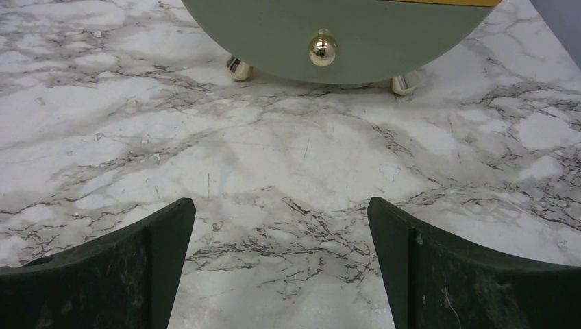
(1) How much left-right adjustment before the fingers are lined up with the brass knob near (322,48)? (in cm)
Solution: 3.0 to the right
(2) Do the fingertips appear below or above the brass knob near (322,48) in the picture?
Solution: below
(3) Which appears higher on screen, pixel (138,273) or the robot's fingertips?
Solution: the robot's fingertips
